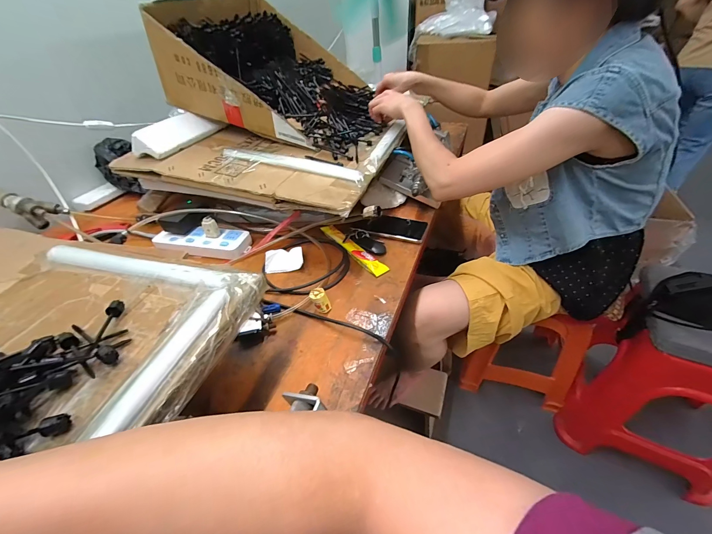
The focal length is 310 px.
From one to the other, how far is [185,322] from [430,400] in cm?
80.7

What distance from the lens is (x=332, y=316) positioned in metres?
0.510

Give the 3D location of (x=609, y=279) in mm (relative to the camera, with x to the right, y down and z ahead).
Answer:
(553, 27, 671)

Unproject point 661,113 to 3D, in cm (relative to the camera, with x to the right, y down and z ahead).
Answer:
(48.2, -24.3, 48.6)

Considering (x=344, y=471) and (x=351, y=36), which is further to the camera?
(x=351, y=36)

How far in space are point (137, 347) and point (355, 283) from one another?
0.341m

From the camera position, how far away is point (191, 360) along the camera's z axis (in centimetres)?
30.0

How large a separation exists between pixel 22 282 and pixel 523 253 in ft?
2.884

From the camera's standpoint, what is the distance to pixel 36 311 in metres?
0.374

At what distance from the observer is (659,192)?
1.949 feet

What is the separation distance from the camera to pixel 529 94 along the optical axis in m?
0.821

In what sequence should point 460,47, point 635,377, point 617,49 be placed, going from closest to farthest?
1. point 617,49
2. point 635,377
3. point 460,47

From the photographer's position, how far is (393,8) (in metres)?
2.049

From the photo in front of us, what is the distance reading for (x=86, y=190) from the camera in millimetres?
856

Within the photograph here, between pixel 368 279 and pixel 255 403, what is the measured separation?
0.908ft

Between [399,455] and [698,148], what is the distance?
2.345m

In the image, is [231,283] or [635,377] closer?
[231,283]

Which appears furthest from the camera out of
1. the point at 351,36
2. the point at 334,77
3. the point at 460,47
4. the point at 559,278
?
the point at 351,36

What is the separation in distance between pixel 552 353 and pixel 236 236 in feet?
4.201

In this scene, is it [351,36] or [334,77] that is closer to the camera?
[334,77]

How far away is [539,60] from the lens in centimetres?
60.5

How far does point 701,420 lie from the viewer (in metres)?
1.016

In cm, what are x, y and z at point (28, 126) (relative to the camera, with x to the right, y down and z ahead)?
(-76.3, -32.9, 71.7)
